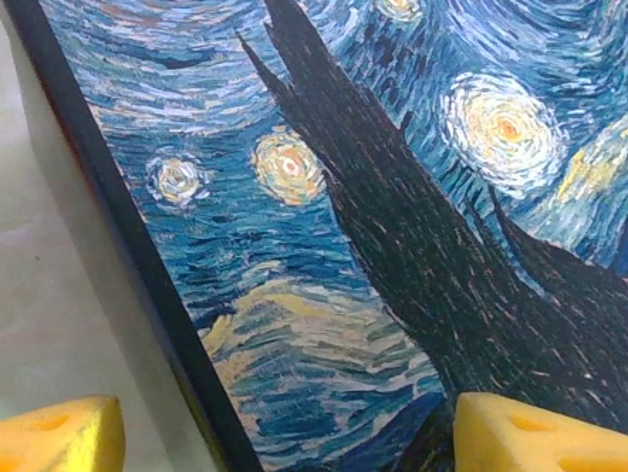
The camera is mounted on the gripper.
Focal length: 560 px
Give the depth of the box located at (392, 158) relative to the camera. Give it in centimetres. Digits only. 11.4
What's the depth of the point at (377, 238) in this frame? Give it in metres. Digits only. 0.106
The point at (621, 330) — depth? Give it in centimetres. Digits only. 11.8
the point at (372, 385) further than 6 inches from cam No
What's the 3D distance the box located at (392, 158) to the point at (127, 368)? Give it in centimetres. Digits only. 10.2
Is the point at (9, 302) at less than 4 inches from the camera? No
